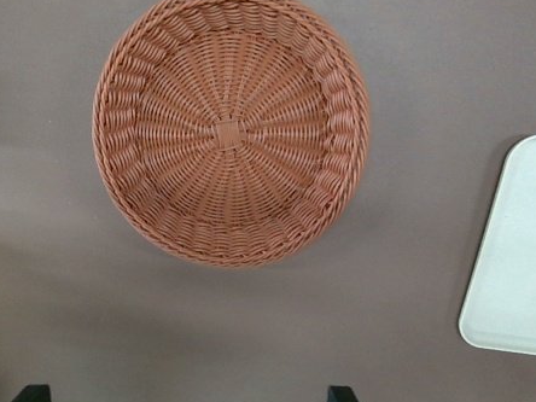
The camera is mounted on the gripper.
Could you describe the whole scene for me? An empty, round, reddish-brown woven basket sits on a plain grey-brown surface, seen from above. A pale, flat object with rounded corners, like a tray, is partly visible at the right edge. Two dark tips, likely the gripper's fingers, poke in along the bottom.
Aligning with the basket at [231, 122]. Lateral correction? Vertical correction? Right 1.8 cm, up 12.5 cm.
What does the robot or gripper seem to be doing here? The gripper seems to be held open above a table with nothing grasped, though the exact task isn't clear.
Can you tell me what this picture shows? It shows an empty round reddish-brown woven basket on a plain grey surface, with part of a pale tray-like object at the right edge.
